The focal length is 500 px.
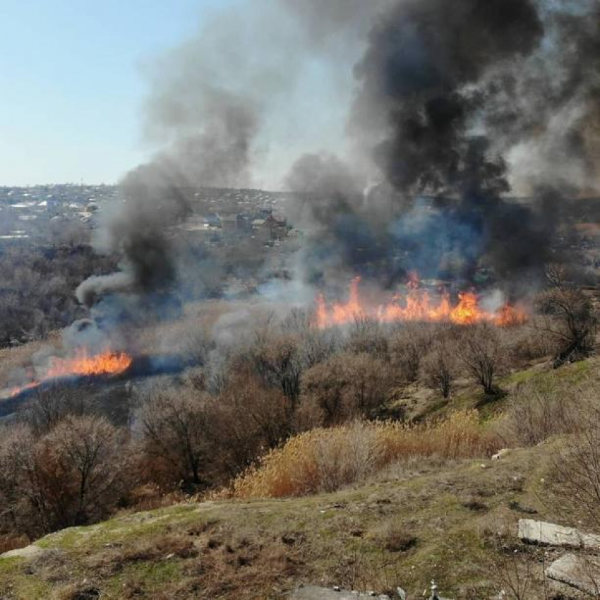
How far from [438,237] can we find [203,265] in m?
29.0

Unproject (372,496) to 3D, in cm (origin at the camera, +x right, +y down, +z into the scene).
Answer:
(138, 374, 948)

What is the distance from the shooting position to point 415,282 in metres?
47.7

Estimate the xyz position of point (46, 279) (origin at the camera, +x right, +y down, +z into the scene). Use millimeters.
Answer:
(-31058, -2462, 60969)

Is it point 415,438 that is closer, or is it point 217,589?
point 217,589

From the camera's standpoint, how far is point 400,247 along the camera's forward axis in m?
48.8

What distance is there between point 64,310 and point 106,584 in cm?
5702

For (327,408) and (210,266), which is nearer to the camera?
(327,408)

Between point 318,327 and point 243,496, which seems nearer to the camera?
point 243,496

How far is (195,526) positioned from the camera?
8977 mm

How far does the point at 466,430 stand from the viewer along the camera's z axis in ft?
50.5

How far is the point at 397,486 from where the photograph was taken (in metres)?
9.96

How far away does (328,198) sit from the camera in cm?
4816

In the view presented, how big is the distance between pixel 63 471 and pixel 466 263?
37.1 metres

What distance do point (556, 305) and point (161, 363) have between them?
30.3 m

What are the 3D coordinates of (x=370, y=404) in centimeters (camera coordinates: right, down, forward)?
(428, 638, 3034)

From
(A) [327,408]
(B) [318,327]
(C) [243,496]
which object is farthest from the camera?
(B) [318,327]

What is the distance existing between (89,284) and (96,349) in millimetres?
6925

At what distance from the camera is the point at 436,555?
6953 millimetres

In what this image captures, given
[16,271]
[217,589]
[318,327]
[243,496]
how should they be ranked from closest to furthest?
[217,589]
[243,496]
[318,327]
[16,271]

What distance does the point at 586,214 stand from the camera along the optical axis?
150ft

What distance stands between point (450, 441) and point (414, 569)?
8290 mm

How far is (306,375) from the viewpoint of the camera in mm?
31969
